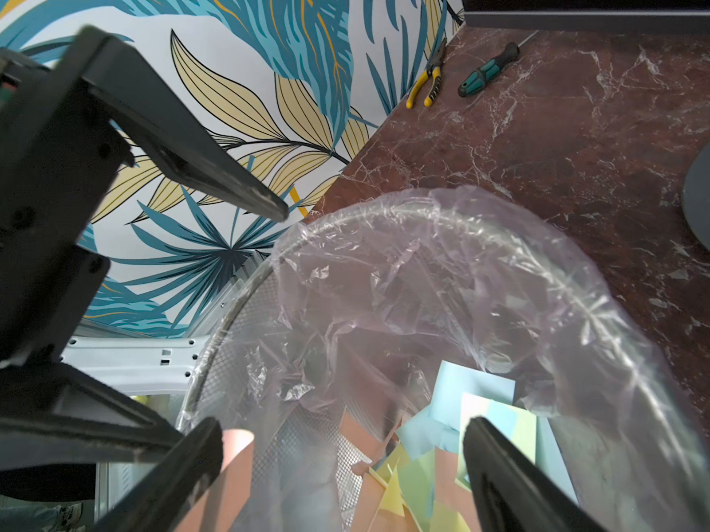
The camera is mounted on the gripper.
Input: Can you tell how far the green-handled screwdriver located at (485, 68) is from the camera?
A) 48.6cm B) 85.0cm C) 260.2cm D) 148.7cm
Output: A)
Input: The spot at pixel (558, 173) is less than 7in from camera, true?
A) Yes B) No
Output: B)
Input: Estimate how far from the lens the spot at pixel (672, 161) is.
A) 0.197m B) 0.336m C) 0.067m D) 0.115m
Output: B)
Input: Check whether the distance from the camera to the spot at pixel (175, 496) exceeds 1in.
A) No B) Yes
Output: B)
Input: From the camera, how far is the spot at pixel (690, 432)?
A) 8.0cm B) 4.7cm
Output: A)
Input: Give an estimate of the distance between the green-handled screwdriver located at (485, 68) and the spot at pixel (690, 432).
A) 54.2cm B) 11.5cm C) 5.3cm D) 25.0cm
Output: A)
